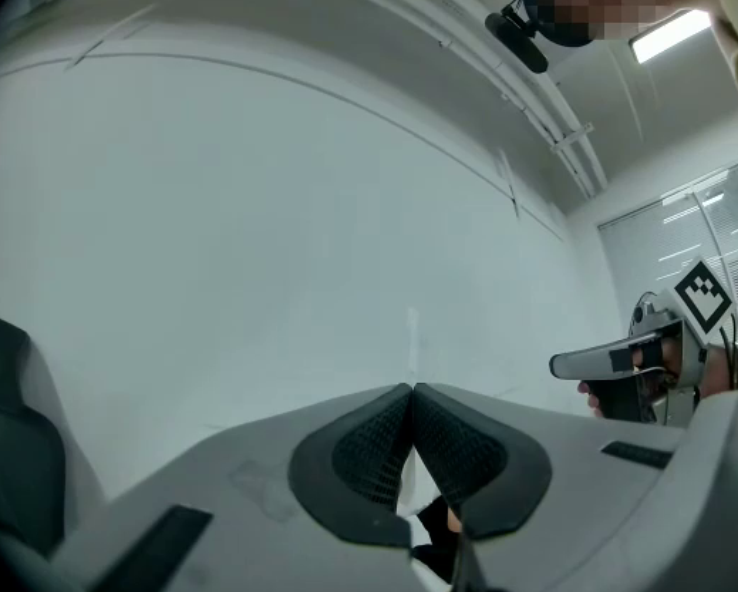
Query: Compute the depth of the surface at column 585, row 272 in camera coordinates. (Unit: cm) Tell me briefly.
Result: 141.9 cm or so.
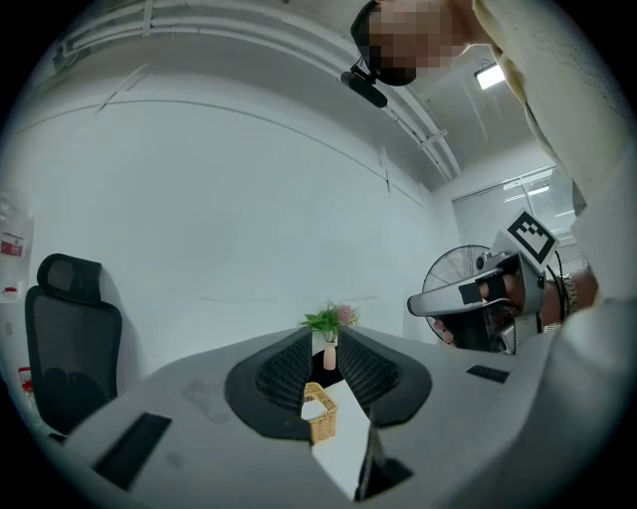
Query: Compute the depth of the surface at column 390, row 340 in camera coordinates. (Unit: cm) Tell me briefly.
Result: 8.0 cm or so.
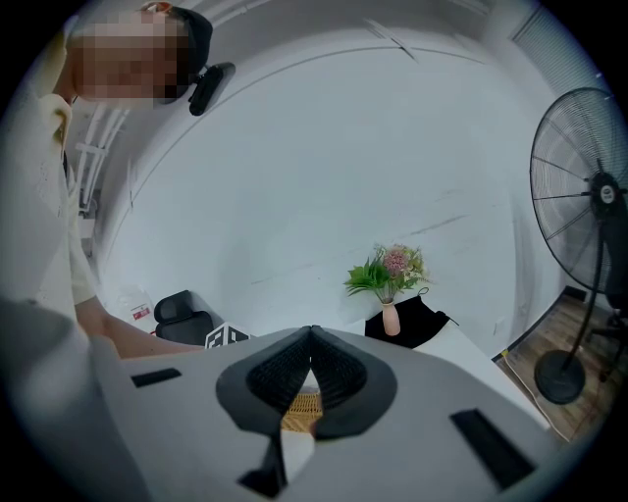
Query: Compute the depth of the surface at column 291, row 270 in camera coordinates. (Unit: cm) Tell me briefly.
Result: 61.2 cm or so.
